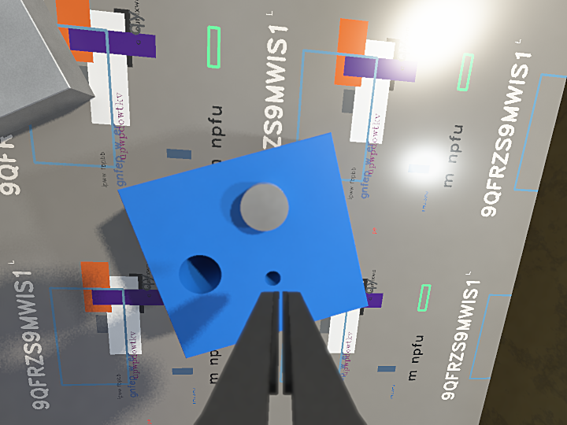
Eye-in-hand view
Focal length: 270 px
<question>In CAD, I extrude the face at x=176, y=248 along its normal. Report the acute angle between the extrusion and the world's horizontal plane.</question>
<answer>90°</answer>
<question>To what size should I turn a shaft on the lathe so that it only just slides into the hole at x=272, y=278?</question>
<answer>0.9 centimetres</answer>
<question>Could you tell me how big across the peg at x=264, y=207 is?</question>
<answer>2.3 centimetres</answer>
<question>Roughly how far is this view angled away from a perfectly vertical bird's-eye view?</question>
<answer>13°</answer>
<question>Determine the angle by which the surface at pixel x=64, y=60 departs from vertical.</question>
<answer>0°</answer>
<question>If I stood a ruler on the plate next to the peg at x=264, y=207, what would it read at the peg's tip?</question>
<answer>0.8 centimetres</answer>
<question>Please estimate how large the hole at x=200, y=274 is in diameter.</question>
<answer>2.2 centimetres</answer>
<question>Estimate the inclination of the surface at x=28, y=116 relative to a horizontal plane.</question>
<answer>90°</answer>
